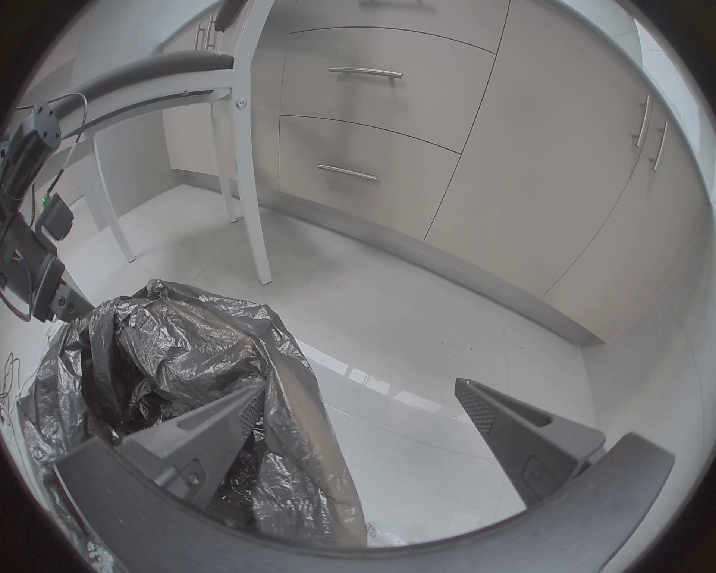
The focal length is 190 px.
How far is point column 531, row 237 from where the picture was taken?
34.1 centimetres
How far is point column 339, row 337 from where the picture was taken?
37.4 centimetres
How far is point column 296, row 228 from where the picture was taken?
61.3 centimetres
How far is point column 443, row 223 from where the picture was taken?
42.2 centimetres
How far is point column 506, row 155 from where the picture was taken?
27.2 centimetres
